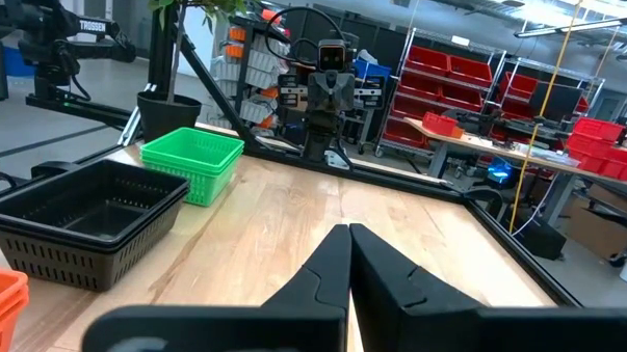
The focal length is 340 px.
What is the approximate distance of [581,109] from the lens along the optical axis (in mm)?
3711

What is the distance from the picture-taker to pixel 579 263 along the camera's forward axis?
8.776ft

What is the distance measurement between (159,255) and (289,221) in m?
0.193

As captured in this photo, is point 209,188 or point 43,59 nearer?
point 209,188

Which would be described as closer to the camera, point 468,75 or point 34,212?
point 34,212

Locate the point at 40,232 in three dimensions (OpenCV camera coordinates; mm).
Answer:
(-218, 45, 265)

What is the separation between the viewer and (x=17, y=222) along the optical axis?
0.266m

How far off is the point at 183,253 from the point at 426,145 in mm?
3618

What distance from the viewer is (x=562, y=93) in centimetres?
311.3

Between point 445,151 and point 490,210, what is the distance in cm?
200.0

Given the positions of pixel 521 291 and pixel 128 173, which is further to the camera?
pixel 521 291

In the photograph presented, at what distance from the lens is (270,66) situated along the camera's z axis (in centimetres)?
254.3

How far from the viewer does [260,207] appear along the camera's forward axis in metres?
0.526

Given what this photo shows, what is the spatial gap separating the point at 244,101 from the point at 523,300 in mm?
2613

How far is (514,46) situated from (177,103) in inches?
174.42

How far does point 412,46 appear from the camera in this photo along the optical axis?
12.102 feet

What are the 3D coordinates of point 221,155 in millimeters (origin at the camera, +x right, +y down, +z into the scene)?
(-159, -36, 584)

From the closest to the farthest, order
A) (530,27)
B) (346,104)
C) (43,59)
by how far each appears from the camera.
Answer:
(346,104) < (43,59) < (530,27)

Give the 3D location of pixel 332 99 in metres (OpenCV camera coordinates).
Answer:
(0.029, -0.120, 0.530)

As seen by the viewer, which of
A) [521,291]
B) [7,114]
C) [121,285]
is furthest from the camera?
[7,114]

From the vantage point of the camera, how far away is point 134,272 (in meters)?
0.330

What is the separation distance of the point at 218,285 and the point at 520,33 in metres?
4.683

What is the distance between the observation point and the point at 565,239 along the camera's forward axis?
2598mm
